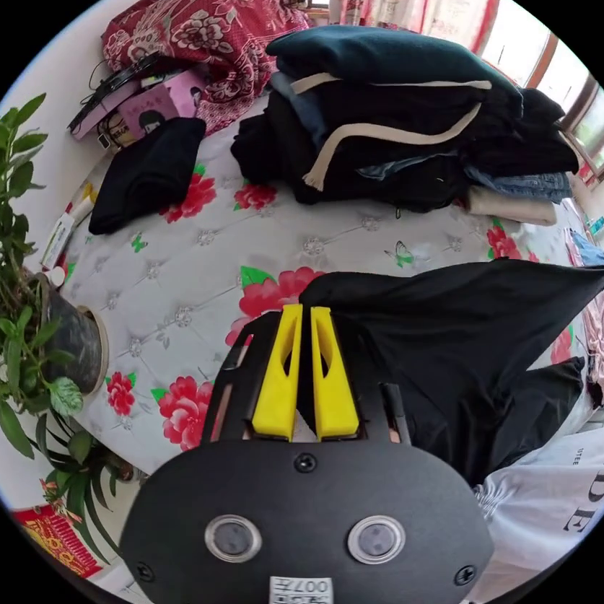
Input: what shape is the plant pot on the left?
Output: It's round, like a bucket.
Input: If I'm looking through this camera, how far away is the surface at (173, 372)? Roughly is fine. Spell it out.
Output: ten inches
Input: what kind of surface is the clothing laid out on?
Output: It's on a light grey or white covering printed with red flowers and green leaves.
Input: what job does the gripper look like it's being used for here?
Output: It looks like it's being used to fold and stack clothes.
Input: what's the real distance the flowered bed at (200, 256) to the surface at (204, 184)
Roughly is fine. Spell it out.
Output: seven inches
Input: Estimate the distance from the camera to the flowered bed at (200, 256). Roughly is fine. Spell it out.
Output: twelve inches
